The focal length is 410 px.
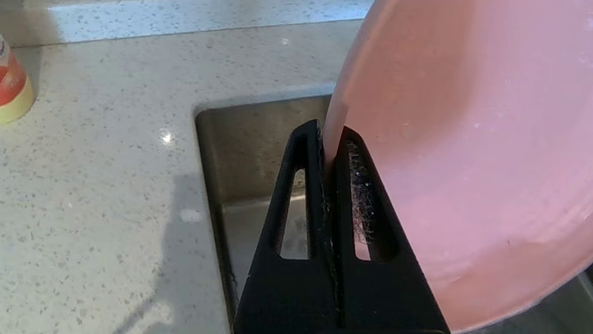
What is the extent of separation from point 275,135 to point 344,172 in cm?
33.5

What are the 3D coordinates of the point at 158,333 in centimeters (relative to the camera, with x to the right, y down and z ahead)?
(-9.4, 11.2, 27.5)

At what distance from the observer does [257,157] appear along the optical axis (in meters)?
0.467

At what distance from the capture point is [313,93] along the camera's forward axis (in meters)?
0.404

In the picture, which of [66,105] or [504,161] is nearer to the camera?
[504,161]

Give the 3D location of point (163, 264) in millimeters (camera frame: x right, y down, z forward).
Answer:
(-98, 71, 298)

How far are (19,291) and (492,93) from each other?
30.8 centimetres

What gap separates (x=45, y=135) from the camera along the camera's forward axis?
12.97 inches

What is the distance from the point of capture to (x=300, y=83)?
404 millimetres

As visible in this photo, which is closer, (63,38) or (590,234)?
(590,234)

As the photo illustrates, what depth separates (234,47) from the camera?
0.410 m

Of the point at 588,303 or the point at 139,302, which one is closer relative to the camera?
the point at 139,302

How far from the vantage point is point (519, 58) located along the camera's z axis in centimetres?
16.7

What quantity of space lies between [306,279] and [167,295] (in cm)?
23.7

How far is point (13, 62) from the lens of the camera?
0.304 m

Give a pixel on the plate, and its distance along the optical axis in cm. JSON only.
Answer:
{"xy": [507, 110], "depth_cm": 17.8}

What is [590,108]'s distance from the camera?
19.0 centimetres

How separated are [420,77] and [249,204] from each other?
0.416m
